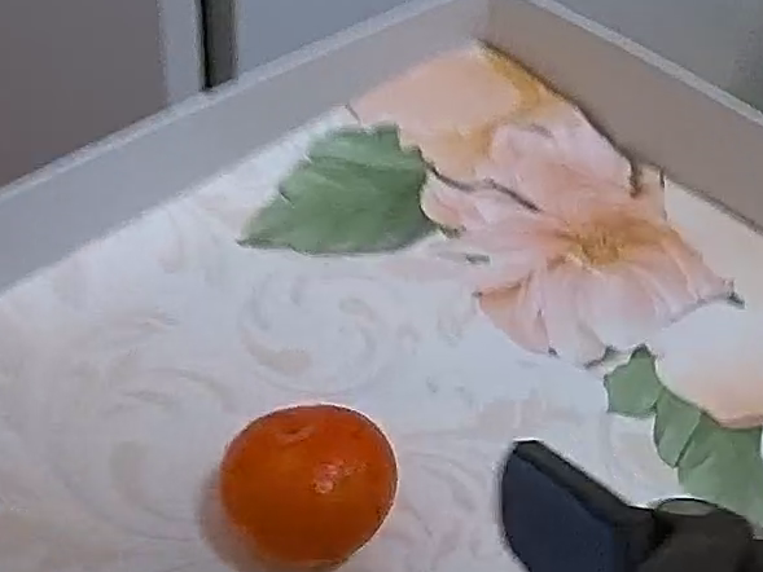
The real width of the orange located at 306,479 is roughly four centimetres.
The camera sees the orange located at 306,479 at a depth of twenty centimetres.
